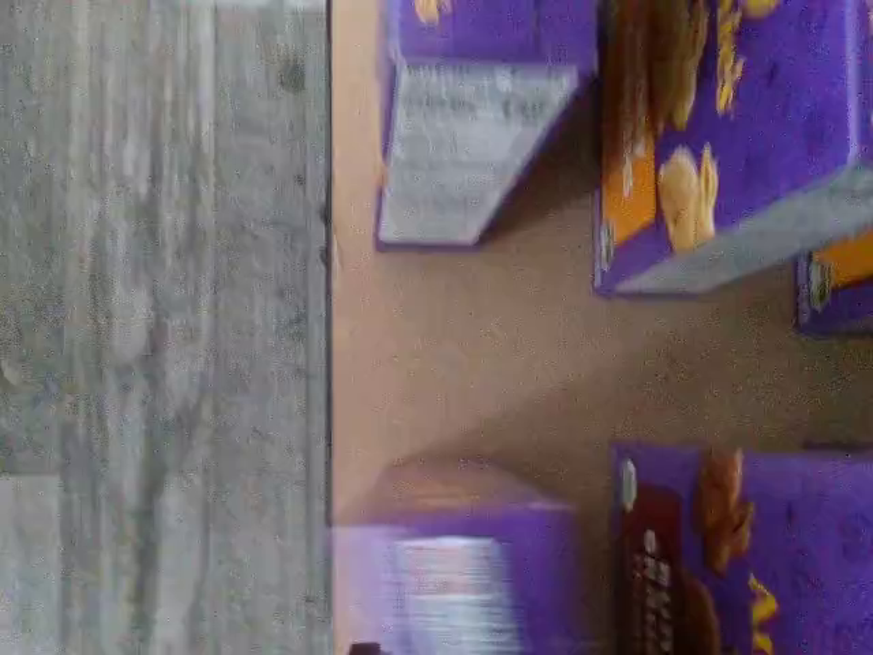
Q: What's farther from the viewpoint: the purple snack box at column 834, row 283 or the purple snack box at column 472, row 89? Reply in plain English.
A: The purple snack box at column 834, row 283 is more distant.
